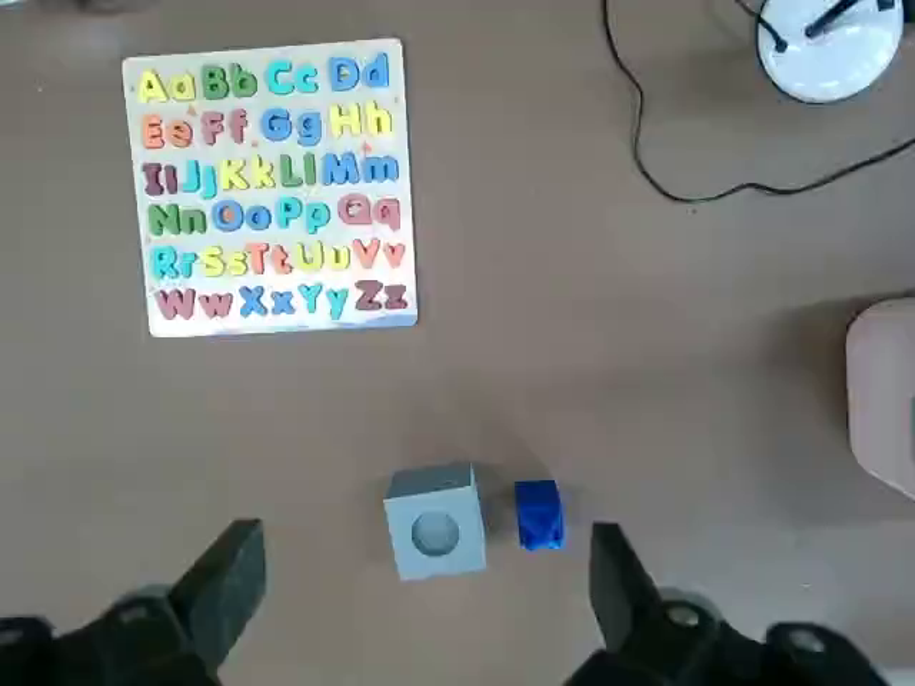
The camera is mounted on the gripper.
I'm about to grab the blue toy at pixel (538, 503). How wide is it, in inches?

Approx. 1.7in

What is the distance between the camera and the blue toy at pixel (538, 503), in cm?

Approx. 57.4cm

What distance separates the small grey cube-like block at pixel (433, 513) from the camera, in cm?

Approx. 57.3cm

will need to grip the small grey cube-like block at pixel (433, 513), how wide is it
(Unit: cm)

Approx. 9.5cm

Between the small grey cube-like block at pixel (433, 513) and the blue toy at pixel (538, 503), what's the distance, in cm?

Approx. 10.8cm

